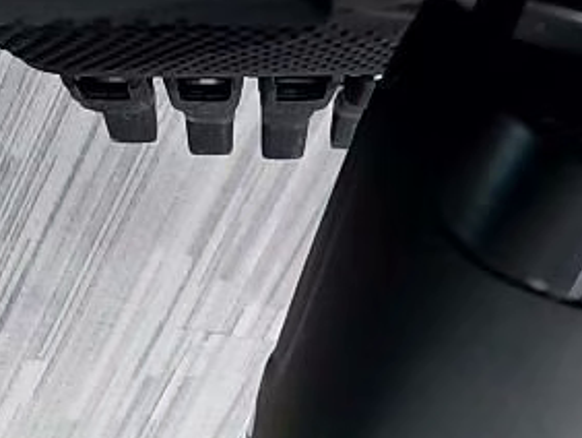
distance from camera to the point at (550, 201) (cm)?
5.2 cm
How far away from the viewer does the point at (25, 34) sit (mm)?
82 mm
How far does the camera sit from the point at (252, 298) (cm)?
124.5 cm
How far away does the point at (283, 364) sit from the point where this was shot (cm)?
8.0 cm
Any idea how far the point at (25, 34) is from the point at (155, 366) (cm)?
111.1 cm
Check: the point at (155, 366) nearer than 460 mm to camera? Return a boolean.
False
